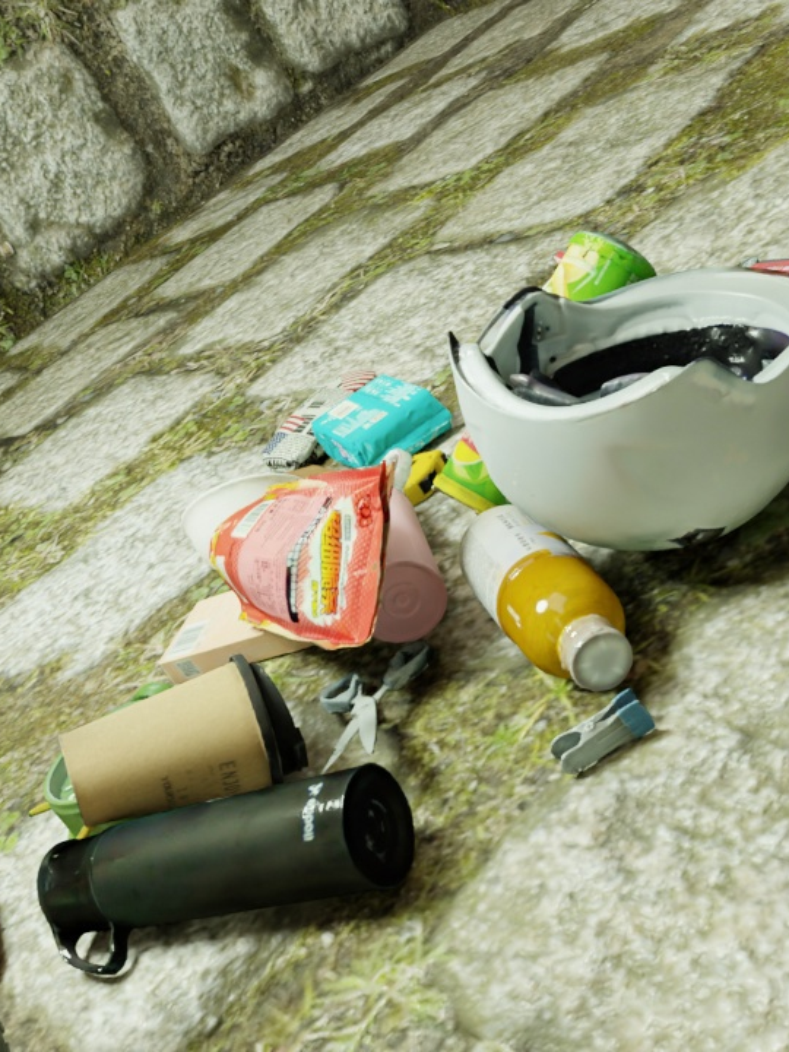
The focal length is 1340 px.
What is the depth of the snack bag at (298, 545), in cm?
94.2
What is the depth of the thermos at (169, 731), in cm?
85.4
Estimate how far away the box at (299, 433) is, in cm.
135.4
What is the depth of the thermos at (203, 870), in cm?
78.2
